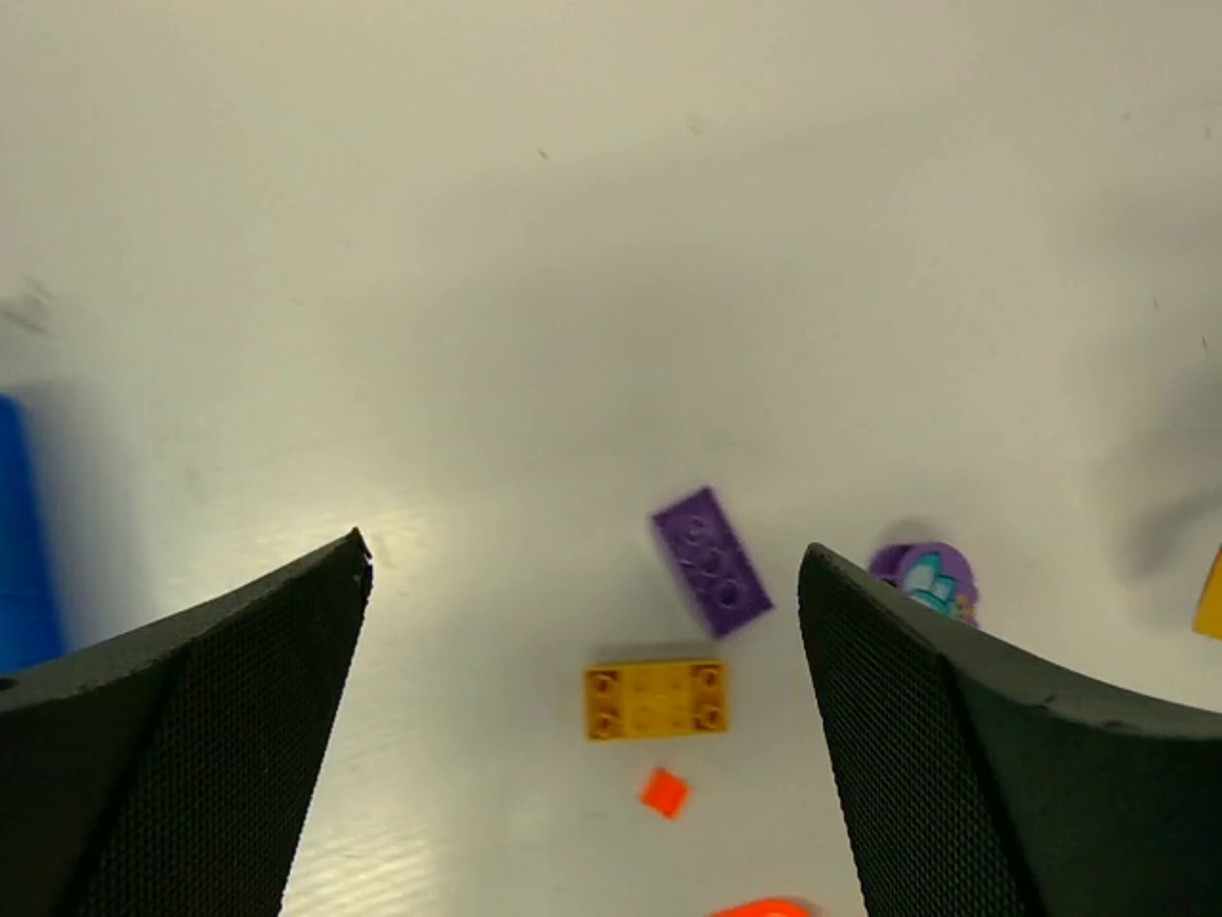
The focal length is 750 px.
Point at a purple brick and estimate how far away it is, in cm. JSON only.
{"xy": [701, 545], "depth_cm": 33.7}
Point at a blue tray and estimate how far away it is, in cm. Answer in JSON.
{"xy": [31, 639], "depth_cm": 28.7}
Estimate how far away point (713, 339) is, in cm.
37.6
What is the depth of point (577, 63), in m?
0.389
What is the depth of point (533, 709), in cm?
33.7
